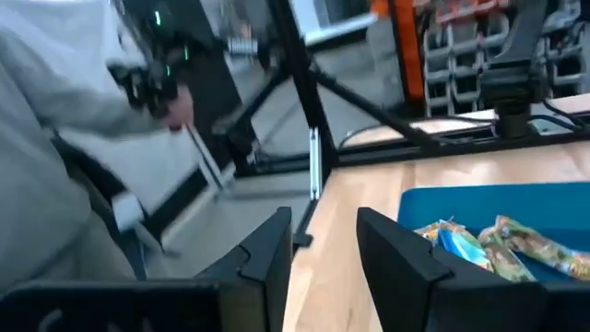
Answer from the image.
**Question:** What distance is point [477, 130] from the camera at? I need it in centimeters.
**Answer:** Approximately 59.4 centimeters

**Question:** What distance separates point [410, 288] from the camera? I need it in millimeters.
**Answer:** Approximately 68 millimeters

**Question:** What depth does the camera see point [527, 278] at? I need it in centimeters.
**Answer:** Approximately 31.6 centimeters

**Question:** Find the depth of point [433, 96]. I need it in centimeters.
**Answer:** Approximately 211.8 centimeters

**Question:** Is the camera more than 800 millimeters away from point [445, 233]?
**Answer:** Nope

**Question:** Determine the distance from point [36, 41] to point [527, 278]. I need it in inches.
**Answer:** Approximately 89.3 inches

